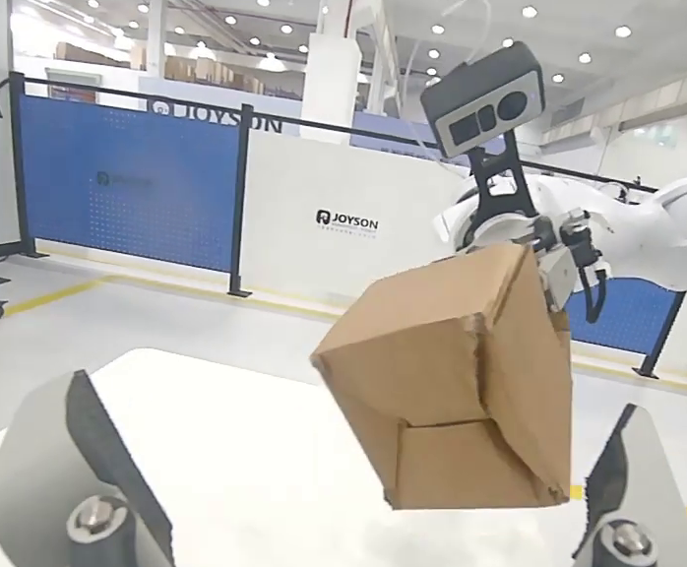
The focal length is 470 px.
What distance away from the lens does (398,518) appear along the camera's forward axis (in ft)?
1.495

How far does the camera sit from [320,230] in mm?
3210

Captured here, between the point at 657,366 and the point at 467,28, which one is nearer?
the point at 657,366

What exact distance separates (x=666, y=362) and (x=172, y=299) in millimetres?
3398

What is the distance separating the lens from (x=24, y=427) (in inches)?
3.31

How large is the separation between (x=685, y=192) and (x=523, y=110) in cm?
29.4

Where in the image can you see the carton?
(456, 386)

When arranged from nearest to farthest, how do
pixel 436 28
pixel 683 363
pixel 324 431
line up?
pixel 324 431 < pixel 683 363 < pixel 436 28

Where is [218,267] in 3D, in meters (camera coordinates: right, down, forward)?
(-0.856, -0.105, 3.377)

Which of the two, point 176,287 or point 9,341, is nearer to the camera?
point 9,341

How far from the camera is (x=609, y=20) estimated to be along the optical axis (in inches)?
223.69

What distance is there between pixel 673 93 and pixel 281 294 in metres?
5.253

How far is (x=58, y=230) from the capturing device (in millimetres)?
3487

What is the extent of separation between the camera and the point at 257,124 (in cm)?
357.2

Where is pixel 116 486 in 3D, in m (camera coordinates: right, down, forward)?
(-0.042, 0.036, 0.081)

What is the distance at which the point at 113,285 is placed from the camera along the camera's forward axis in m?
3.130

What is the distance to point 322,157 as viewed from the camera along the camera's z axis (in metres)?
3.113

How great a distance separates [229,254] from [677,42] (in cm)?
558.0
